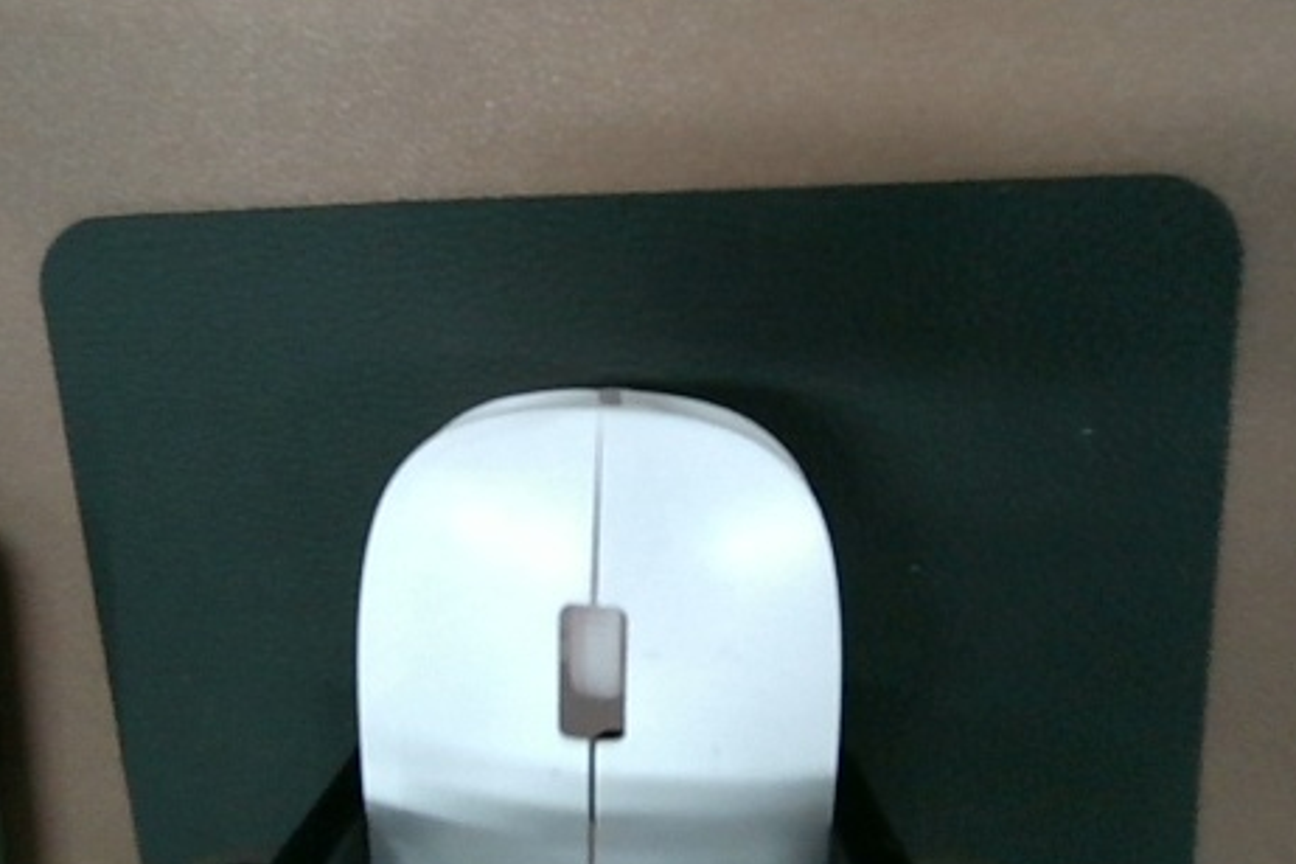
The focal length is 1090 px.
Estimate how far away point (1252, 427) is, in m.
0.147
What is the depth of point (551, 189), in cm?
14.9
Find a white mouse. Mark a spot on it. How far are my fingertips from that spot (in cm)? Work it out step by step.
Where the fingertips would meet: at (605, 829), depth ≈ 16.4 cm
White mouse: at (598, 559), depth ≈ 13.6 cm
Forward = object depth - fingertip depth = 13.6 - 16.4 = -2.8 cm
Right of the fingertips ≈ 0.1 cm
Down from the fingertips ≈ -4.5 cm
Straight-line distance = √(forward² + right² + down²) = √((-2.8)² + 0.1² + (-4.5)²) = 5.3 cm
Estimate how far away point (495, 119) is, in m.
0.148
